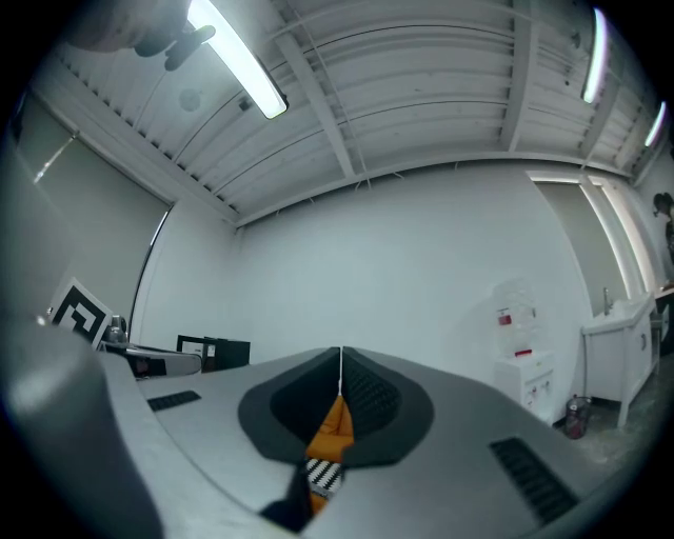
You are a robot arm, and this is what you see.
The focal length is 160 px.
the depth at the spot at (453, 166), in centimeters? Just the number. 132
From the spot at (473, 193), how far is the spot at (369, 155), in centimeters? Just the number. 111
What's the distance from my viewpoint to the spot at (369, 155), in centimeters? Just the number. 146
